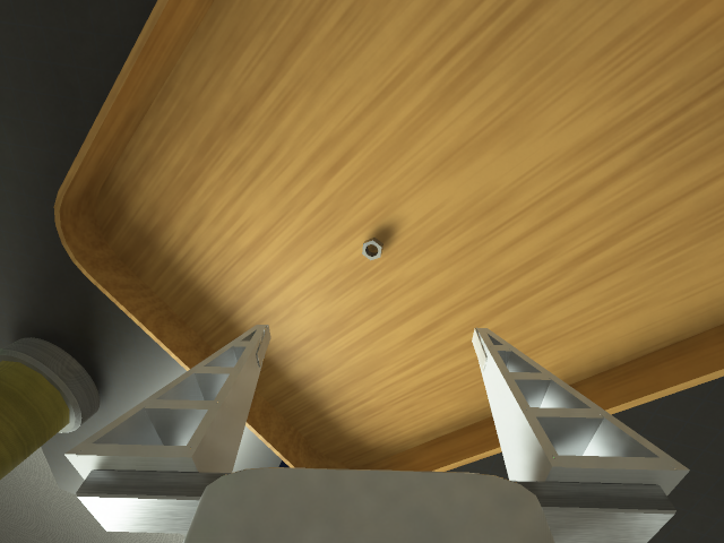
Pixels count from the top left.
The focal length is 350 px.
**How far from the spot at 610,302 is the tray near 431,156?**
~0.108 meters

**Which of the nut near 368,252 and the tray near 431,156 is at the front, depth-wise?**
the tray

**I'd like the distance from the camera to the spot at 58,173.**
~0.212 meters

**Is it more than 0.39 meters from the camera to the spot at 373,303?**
nope

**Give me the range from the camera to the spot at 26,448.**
~0.258 meters

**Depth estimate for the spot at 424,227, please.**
~0.169 meters

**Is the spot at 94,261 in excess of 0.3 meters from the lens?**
nope

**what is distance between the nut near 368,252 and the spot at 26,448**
~0.301 meters

